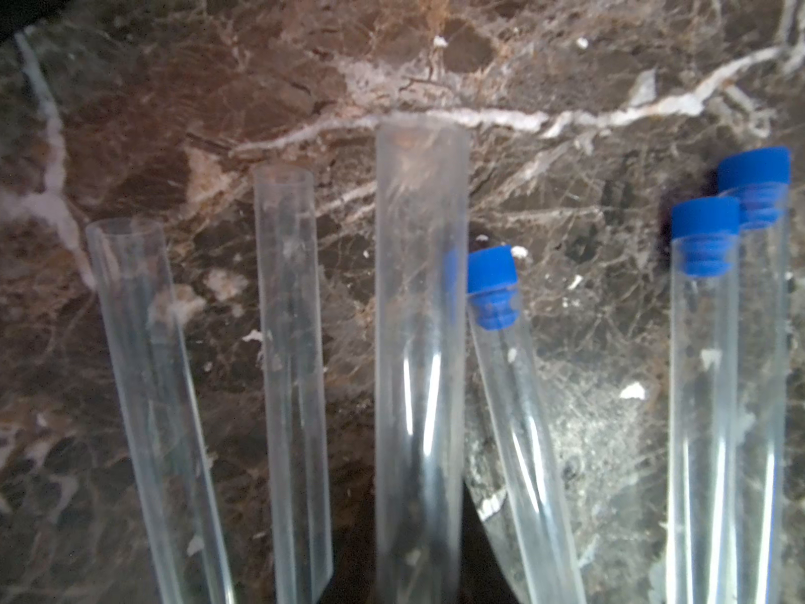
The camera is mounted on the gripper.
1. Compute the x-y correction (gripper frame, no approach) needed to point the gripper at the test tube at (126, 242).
7.4 centimeters to the left and 5.9 centimeters up
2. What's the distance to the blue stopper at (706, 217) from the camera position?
9.7 centimeters
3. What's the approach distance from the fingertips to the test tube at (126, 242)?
2.3 centimeters
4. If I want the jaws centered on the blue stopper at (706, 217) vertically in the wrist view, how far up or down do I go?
6.2 centimeters up
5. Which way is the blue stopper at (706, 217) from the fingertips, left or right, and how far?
8.6 centimeters to the right
